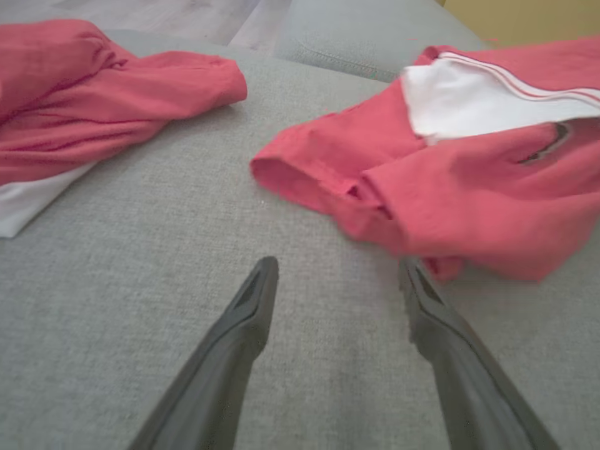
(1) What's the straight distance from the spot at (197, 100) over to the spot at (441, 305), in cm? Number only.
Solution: 19.4
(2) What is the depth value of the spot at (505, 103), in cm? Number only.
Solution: 19.8
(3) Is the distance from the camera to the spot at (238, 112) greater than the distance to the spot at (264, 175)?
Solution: yes
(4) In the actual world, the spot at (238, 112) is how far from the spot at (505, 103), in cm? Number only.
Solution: 19.2
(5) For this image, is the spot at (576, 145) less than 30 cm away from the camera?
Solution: yes
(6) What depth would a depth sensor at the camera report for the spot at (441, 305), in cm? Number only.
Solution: 7.7
